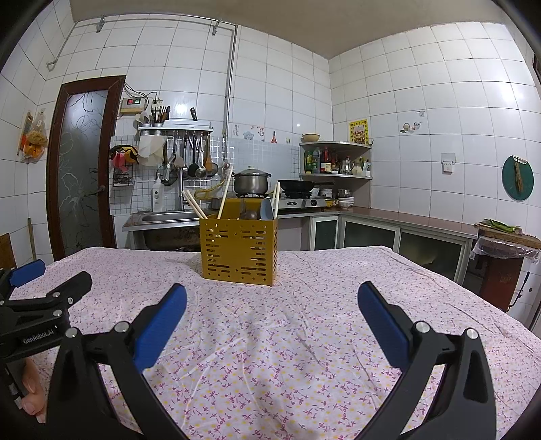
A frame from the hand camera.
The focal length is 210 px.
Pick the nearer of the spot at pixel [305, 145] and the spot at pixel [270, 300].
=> spot at pixel [270, 300]
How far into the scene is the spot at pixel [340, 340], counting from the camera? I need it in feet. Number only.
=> 0.7
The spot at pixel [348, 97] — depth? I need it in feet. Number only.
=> 6.5
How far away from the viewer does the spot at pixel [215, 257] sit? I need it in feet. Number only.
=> 1.3
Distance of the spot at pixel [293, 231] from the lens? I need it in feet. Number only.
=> 4.9
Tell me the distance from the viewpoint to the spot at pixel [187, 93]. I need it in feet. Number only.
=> 4.5
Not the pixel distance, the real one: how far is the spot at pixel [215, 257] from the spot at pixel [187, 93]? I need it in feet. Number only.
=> 5.2
